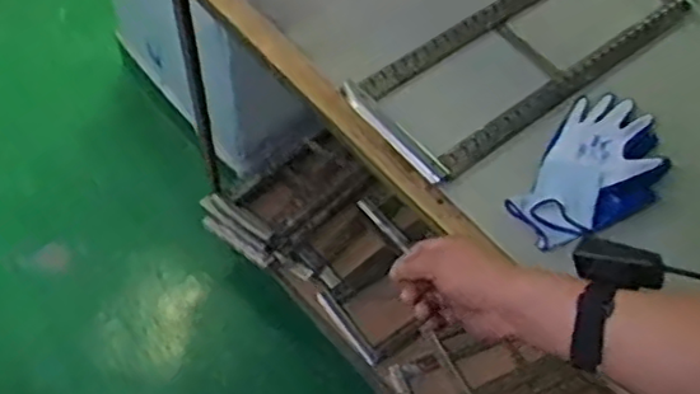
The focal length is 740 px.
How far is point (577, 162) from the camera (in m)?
0.85
